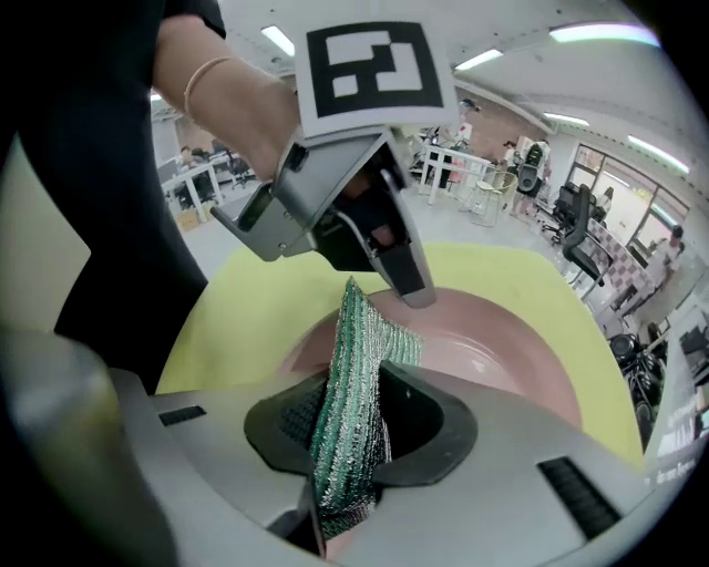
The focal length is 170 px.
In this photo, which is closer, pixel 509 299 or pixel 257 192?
pixel 257 192

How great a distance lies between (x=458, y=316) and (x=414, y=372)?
0.093m

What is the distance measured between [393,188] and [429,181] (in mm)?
3501

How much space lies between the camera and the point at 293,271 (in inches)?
8.64

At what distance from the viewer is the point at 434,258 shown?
0.246 metres

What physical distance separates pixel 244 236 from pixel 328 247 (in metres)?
0.065

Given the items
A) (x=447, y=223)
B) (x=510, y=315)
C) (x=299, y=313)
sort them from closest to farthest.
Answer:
(x=510, y=315)
(x=299, y=313)
(x=447, y=223)

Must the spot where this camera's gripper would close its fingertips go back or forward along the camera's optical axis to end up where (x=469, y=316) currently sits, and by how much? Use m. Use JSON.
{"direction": "forward", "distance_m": 0.041}

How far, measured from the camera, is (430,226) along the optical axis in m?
1.930

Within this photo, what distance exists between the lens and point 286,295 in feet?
0.644

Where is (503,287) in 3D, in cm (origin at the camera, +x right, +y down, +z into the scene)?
(21.0, 0.8, 20.7)

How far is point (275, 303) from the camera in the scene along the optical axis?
0.187m

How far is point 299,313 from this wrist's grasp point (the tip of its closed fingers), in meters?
0.103

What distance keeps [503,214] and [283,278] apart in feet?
12.188

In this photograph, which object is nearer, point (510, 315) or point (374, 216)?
point (374, 216)

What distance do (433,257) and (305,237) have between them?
0.206 m

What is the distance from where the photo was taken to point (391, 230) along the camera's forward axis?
94 mm

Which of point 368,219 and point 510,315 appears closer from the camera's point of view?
point 368,219

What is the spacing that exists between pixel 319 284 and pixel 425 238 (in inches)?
69.77

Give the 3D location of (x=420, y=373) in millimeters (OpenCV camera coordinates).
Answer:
(32, 51, 84)

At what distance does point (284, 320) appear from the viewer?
17.6cm

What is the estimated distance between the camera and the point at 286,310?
18.4cm

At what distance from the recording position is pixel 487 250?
26.7cm

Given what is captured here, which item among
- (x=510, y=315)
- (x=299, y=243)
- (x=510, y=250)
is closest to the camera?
(x=299, y=243)

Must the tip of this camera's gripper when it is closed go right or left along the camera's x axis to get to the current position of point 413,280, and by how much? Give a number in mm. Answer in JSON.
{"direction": "right", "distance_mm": 42}

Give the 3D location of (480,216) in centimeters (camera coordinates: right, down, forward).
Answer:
(183.1, -103.2, 221.0)

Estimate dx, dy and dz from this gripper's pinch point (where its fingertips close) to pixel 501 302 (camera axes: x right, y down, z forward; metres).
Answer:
(0.194, -0.025, 0.082)
